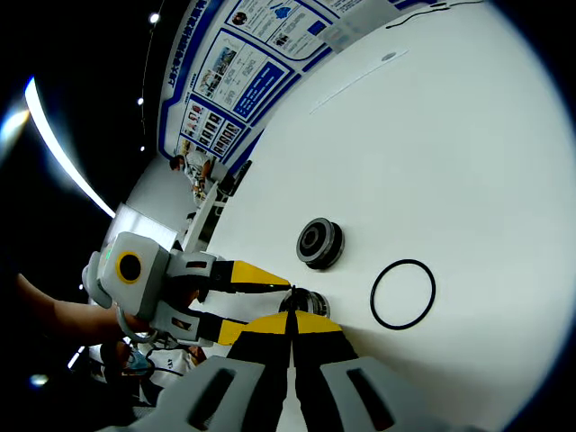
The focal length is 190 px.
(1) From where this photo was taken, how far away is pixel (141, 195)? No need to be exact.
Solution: roughly 3.4 meters
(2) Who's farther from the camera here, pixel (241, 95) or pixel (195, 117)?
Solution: pixel (195, 117)
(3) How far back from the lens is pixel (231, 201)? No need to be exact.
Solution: roughly 0.6 meters
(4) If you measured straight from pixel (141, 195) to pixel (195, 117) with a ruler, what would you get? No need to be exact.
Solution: roughly 2.4 meters
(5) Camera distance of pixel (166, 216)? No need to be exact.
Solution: roughly 3.7 meters
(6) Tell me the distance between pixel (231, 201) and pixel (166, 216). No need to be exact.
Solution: roughly 4.0 meters
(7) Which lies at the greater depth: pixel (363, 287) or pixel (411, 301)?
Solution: pixel (363, 287)
